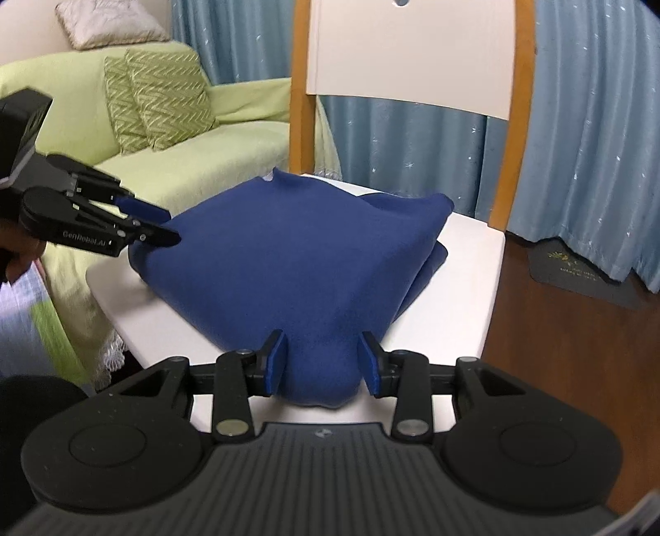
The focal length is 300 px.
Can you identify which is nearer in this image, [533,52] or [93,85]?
[533,52]

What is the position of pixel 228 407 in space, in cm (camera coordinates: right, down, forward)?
(-2.2, 3.3, 6.5)

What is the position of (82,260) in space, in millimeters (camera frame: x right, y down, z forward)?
(-415, -10, 423)

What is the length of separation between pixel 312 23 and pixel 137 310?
481mm

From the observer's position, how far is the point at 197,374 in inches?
3.45

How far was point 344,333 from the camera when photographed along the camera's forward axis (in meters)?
0.14

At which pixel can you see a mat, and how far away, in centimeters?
[578, 268], 87.5 centimeters

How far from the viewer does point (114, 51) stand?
2.348 feet

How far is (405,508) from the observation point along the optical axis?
0.118 ft

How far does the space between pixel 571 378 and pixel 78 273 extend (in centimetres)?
109.5

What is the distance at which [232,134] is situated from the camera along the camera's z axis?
0.93 metres

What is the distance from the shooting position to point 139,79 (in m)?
0.73

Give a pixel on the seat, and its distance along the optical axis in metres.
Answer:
(466, 280), 0.271 metres

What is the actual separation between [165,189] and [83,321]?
0.32 metres

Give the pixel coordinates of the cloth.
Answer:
(297,256)

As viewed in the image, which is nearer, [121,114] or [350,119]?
[121,114]

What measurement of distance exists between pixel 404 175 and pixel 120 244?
45.29 inches

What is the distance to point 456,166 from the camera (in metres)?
1.02

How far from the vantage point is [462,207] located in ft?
3.56

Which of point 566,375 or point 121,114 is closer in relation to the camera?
point 566,375
